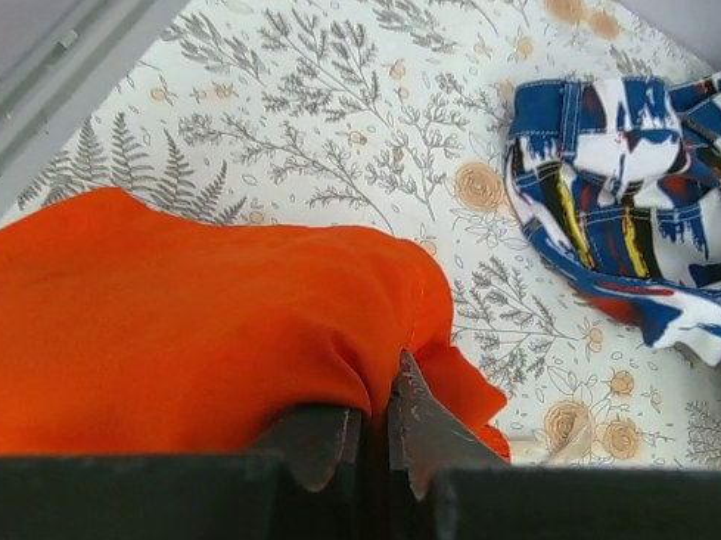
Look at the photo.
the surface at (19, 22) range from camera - 38.8 centimeters
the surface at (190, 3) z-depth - 41.1 centimeters
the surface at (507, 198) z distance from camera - 42.3 centimeters
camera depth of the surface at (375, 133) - 41.3 centimeters
